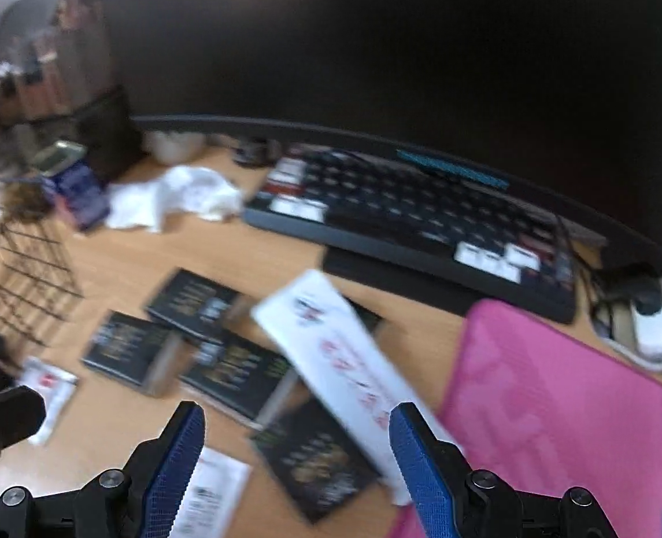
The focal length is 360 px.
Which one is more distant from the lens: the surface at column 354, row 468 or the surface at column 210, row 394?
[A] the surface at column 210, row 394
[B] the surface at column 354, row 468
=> A
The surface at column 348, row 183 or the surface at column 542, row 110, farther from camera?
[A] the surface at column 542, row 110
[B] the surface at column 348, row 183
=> B
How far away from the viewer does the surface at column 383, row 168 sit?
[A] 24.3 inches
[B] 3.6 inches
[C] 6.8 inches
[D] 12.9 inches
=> D
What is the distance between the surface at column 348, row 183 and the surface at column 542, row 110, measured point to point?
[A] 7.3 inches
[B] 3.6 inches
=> A
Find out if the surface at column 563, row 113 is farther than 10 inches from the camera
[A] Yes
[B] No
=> B
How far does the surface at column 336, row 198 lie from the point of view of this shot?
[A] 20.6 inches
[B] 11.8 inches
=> B
